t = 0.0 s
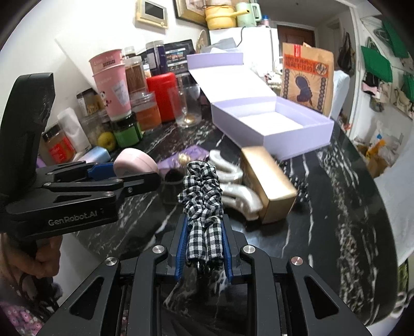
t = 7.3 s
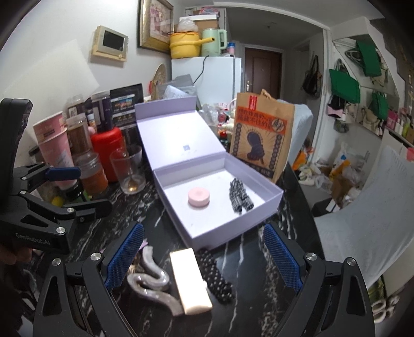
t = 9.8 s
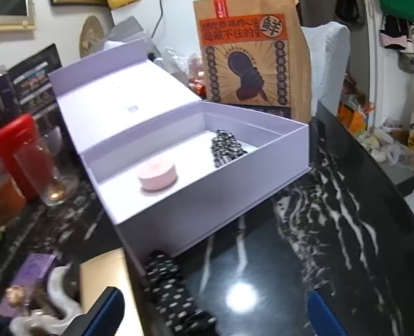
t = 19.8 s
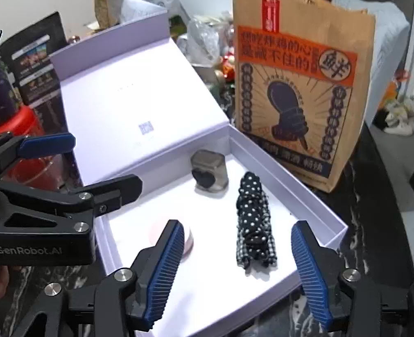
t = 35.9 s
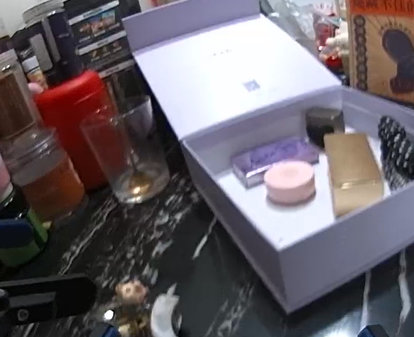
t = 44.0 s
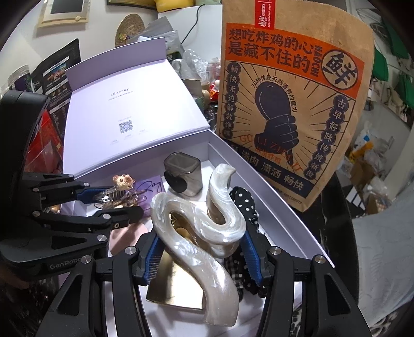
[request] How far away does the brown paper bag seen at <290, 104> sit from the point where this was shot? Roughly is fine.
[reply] 5 in
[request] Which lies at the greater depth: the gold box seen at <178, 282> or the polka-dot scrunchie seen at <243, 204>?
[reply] the polka-dot scrunchie
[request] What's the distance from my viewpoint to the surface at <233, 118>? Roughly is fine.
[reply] 7 in
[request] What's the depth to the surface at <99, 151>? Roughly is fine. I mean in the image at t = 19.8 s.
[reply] 13 in
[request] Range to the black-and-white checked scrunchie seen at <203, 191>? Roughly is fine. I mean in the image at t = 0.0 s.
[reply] 5 in
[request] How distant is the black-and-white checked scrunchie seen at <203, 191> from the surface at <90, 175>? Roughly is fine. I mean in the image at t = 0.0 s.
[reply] 5 in
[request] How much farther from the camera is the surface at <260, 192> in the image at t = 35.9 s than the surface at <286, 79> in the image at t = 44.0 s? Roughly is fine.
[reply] 10 in
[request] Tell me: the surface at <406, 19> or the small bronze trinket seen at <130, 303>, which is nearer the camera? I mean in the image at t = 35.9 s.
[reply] the small bronze trinket seen at <130, 303>
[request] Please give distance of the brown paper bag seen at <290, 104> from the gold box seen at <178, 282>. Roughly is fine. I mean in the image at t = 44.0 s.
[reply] 7 in
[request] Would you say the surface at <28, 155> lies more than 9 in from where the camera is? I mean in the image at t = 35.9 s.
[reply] yes
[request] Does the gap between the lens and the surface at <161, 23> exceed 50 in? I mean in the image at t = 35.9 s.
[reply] no
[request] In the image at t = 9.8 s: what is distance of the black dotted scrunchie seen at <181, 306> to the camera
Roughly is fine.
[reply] 5 in
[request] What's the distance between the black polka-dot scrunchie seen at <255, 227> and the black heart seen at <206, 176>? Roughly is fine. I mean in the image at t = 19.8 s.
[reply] 4 in
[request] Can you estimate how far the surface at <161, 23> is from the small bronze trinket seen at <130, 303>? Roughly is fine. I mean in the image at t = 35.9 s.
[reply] 17 in
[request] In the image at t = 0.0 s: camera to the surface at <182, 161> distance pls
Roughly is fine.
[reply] 9 in
